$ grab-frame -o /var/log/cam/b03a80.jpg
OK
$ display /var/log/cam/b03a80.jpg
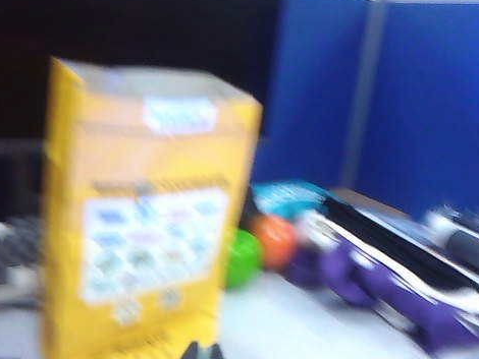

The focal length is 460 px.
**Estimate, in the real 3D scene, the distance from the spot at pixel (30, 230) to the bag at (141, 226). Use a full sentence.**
The direct distance between the spot at pixel (30, 230) and the bag at (141, 226) works out to 298 mm.

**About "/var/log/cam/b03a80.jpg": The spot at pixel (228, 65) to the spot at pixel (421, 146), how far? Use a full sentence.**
Between the spot at pixel (228, 65) and the spot at pixel (421, 146), the distance is 458 mm.

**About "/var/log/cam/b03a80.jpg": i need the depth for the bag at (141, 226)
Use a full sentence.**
The bag at (141, 226) appears at a camera distance of 363 mm.

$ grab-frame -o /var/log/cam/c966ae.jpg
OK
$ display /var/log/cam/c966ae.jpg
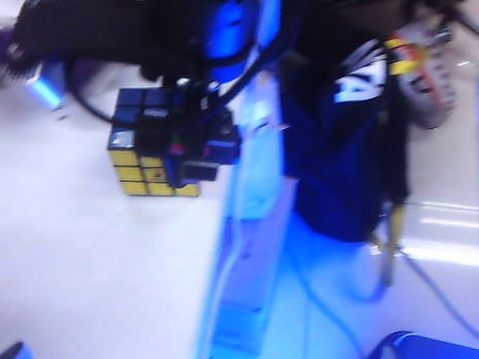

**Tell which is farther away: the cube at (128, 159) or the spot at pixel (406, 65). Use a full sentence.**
Comparing how far the cube at (128, 159) and the spot at pixel (406, 65) are from the camera, the farther is the spot at pixel (406, 65).

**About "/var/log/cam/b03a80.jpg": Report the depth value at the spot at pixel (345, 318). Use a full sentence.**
Looking through the camera, the spot at pixel (345, 318) is about 577 mm away.

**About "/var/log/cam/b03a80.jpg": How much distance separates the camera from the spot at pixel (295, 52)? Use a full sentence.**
The z-distance from the camera to the spot at pixel (295, 52) is 864 mm.

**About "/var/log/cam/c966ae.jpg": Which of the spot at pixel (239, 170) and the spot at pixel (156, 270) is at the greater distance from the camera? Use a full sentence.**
Seen from the camera, of the spot at pixel (239, 170) and the spot at pixel (156, 270) the further one is the spot at pixel (239, 170).

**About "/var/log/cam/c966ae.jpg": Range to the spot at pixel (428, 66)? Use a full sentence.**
The spot at pixel (428, 66) has a depth from the camera of 1104 mm.

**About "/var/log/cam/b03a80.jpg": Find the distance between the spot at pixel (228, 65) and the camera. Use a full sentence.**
The spot at pixel (228, 65) is at a depth of 641 mm.

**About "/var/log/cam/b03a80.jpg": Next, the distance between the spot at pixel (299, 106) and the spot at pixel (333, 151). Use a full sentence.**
The real-world distance between the spot at pixel (299, 106) and the spot at pixel (333, 151) is approximately 157 mm.

